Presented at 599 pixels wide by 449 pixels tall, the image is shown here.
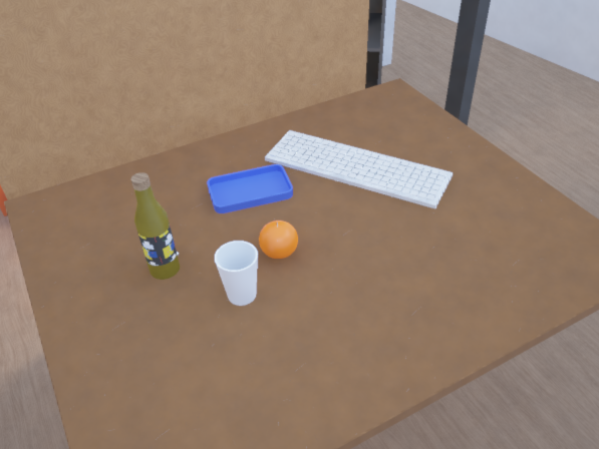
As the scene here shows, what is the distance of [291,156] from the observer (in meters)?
1.43

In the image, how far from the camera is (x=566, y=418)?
1695 millimetres

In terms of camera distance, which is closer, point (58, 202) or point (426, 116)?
point (58, 202)

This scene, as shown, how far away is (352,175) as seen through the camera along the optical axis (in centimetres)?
136.2

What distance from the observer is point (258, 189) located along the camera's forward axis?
1.36 m

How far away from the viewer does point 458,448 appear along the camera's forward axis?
1641mm

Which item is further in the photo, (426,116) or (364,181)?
(426,116)

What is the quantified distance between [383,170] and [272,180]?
0.26 metres

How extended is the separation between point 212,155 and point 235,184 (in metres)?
0.14

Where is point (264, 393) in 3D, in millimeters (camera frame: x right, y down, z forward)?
(-58, 279, 965)

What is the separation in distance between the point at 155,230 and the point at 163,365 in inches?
9.58

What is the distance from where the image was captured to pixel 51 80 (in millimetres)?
1449

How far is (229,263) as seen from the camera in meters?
1.10

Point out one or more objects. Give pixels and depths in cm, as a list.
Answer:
- bottle [154,231]: 107.7 cm
- cup [239,280]: 104.6 cm
- tray [249,188]: 136.1 cm
- keyboard [361,168]: 138.6 cm

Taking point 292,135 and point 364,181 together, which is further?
point 292,135

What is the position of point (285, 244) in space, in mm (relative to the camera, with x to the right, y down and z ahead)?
(-28, 38, 1148)

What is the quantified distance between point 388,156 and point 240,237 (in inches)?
16.88

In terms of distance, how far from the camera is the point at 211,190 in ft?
4.38
